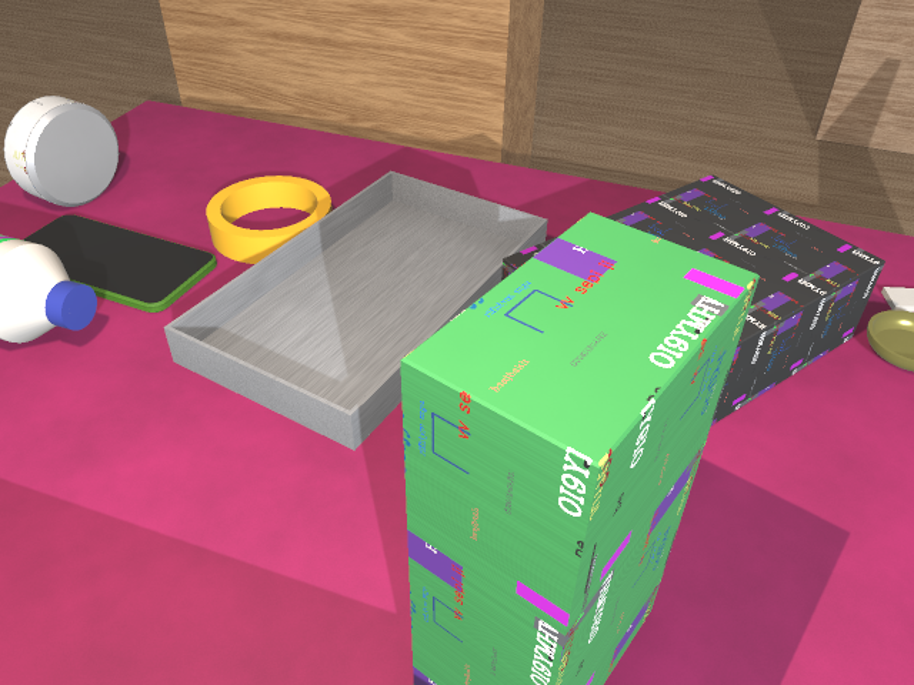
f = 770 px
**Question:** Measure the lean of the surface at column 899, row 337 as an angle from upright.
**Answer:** 90 degrees

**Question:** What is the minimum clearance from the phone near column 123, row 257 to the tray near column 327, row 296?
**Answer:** 5 cm

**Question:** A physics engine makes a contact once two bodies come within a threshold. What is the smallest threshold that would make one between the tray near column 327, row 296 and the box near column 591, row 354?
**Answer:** 12 cm

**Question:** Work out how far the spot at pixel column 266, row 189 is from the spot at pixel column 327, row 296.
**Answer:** 15 cm

